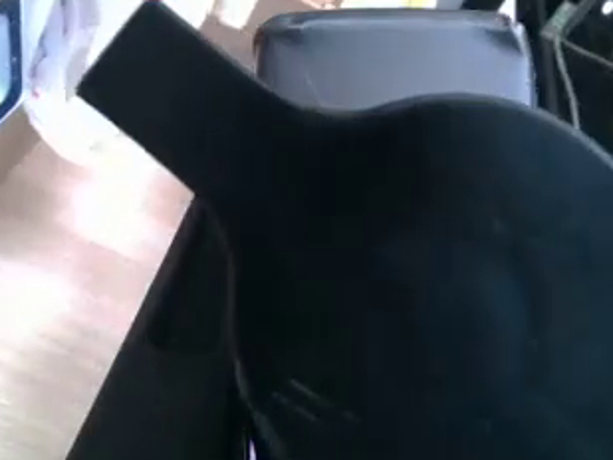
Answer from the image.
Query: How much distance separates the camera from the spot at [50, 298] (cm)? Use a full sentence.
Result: The scene depth at the spot at [50, 298] is 64.9 centimeters.
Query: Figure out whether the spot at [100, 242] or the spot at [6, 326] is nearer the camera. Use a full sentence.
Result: Of the spot at [100, 242] and the spot at [6, 326], the one nearer the lens is the spot at [6, 326].
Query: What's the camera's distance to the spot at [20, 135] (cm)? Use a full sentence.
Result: The camera sees the spot at [20, 135] at a depth of 70.1 centimeters.
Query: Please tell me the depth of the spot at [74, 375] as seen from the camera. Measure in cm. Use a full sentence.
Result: The spot at [74, 375] sits 61.2 centimeters from the camera.
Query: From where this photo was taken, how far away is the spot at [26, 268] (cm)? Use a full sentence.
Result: The spot at [26, 268] appears at a camera distance of 65.7 centimeters.
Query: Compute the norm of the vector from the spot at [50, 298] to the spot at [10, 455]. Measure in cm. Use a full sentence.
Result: The distance separating the spot at [50, 298] and the spot at [10, 455] is roughly 15.8 centimeters.
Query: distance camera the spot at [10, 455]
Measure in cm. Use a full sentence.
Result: The spot at [10, 455] sits 54.5 centimeters from the camera.
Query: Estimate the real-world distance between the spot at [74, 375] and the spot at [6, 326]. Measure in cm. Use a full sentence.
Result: Measured point to point, the spot at [74, 375] and the spot at [6, 326] are 7.9 centimeters apart.
